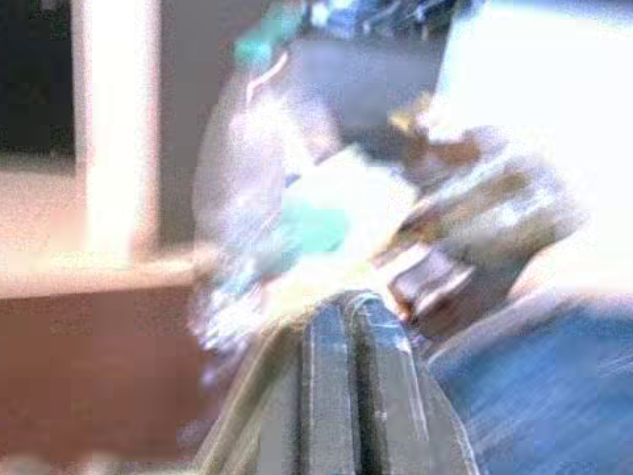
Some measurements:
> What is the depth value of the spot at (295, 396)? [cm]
roughly 7.8 centimetres
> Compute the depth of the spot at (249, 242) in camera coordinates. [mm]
roughly 496 millimetres
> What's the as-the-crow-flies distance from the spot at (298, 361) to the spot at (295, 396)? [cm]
roughly 0.7 centimetres
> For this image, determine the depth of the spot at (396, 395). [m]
roughly 0.077 metres
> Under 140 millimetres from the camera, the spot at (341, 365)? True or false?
true
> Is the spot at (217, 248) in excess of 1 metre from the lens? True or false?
false
